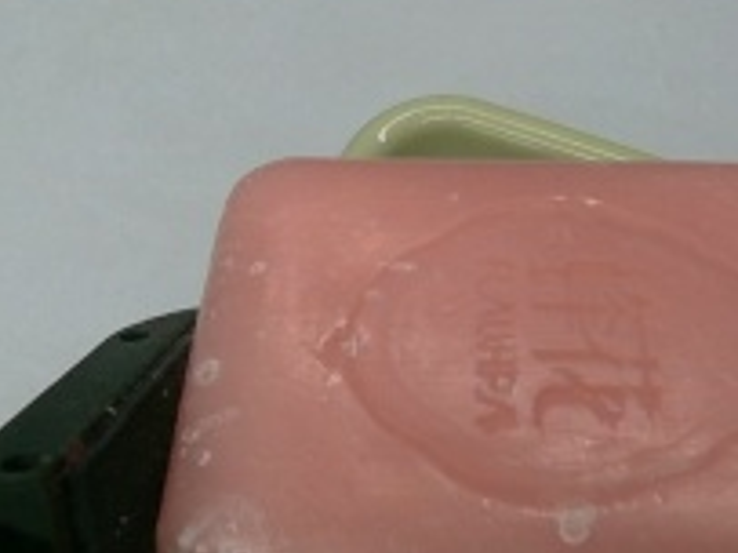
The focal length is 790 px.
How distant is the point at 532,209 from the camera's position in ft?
0.277

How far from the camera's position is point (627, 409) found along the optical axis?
7.0 cm

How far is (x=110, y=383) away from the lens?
3.21 inches

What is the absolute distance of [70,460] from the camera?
0.230 feet

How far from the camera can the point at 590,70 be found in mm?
200

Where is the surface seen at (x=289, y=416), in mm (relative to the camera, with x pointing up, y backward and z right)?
(-13, -75, -7)

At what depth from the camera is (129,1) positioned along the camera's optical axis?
0.243 meters

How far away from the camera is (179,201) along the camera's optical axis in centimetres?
20.1

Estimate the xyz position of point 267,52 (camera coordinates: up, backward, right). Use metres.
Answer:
(0.060, -0.222, -0.027)

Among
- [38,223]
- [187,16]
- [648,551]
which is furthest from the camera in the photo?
[187,16]

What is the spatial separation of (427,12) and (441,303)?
160 millimetres

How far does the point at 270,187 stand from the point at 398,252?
1.7 centimetres

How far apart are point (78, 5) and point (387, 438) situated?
21.4cm

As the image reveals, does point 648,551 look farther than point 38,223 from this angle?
No

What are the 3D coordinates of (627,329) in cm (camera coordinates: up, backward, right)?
(-0.5, -7.5, 2.5)

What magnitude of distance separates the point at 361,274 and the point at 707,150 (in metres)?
0.131

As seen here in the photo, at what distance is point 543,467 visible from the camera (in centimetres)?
6.8

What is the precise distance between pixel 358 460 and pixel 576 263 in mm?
30

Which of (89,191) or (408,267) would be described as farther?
(89,191)

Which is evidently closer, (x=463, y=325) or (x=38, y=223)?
(x=463, y=325)

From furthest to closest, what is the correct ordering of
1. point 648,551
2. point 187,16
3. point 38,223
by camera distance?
point 187,16
point 38,223
point 648,551

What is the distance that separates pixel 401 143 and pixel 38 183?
104 mm

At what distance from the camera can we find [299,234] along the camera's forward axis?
0.087 metres
